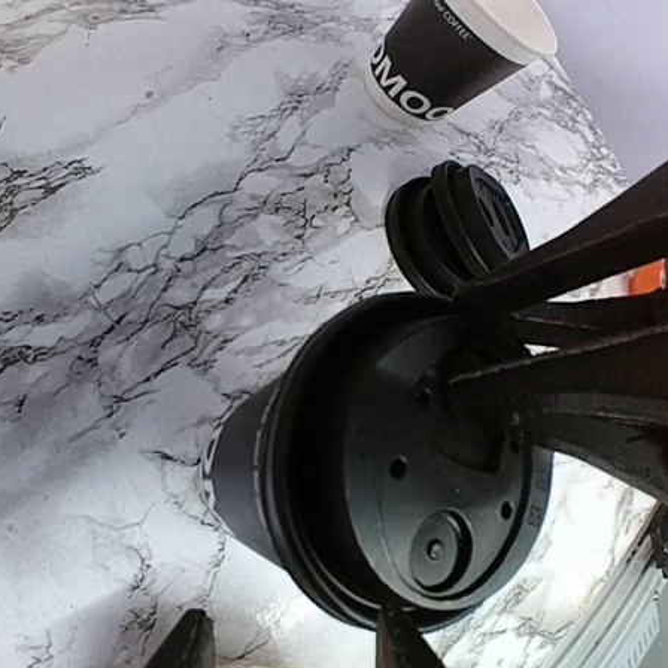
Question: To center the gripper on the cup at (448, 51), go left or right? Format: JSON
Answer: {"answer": "right"}

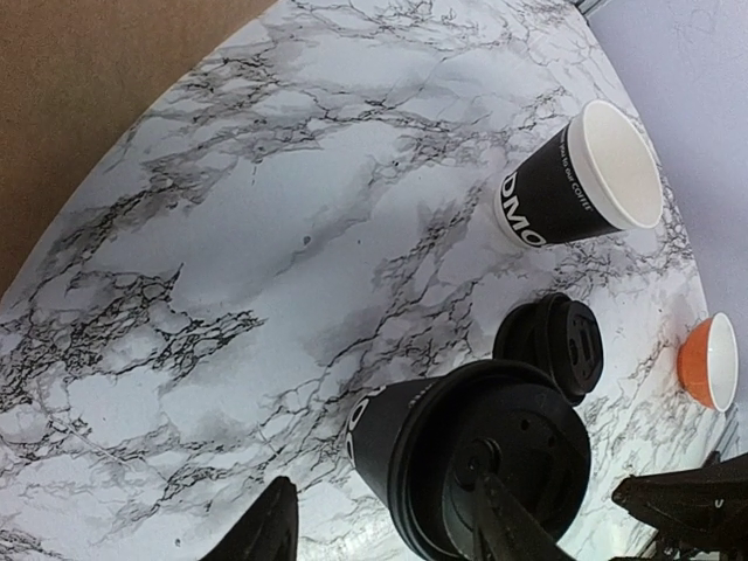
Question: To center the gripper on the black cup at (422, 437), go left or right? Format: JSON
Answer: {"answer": "right"}

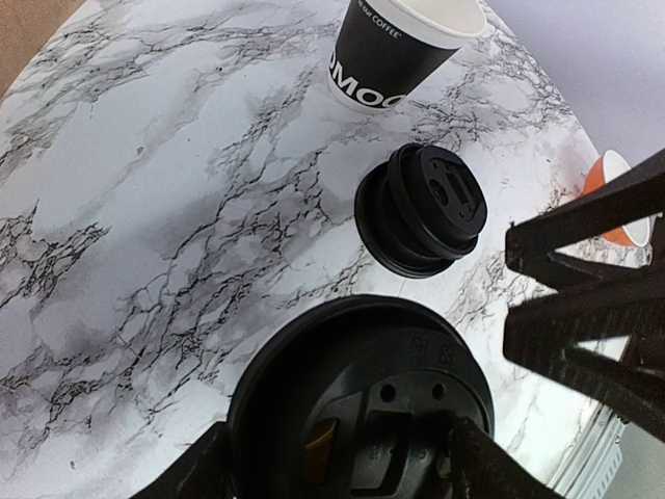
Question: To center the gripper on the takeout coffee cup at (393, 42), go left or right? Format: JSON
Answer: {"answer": "right"}

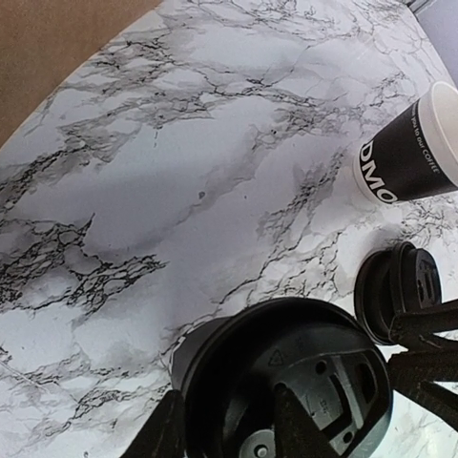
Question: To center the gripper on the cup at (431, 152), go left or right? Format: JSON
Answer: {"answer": "right"}

